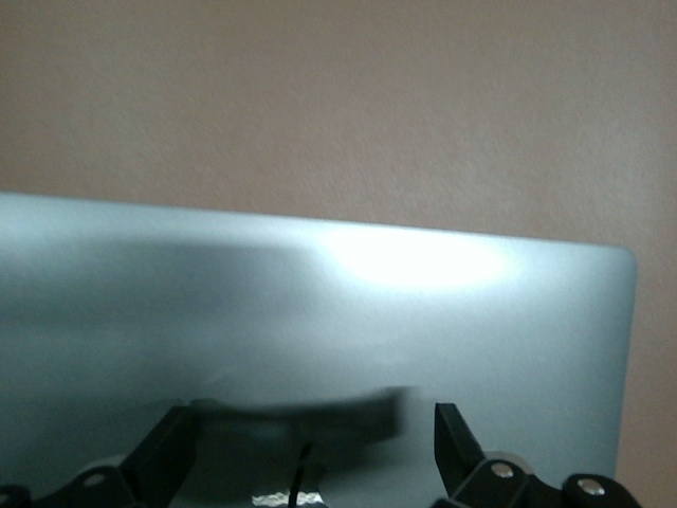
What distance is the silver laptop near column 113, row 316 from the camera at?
Roughly 0.149 m.

